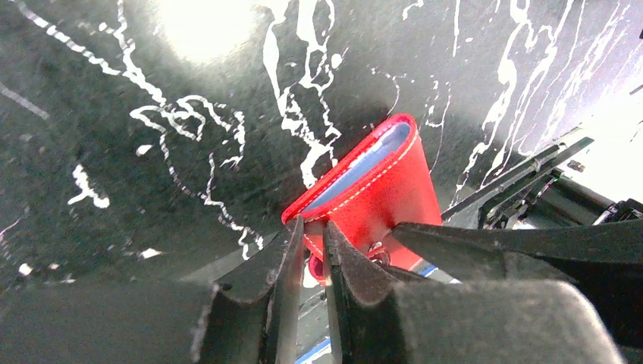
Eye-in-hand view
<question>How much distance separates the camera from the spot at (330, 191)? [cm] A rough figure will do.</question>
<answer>15 cm</answer>
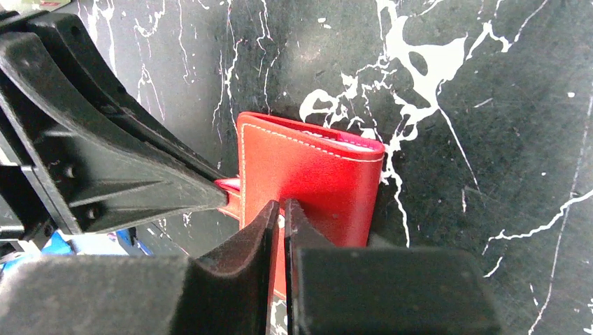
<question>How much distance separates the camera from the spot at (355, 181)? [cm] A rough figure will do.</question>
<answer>12 cm</answer>
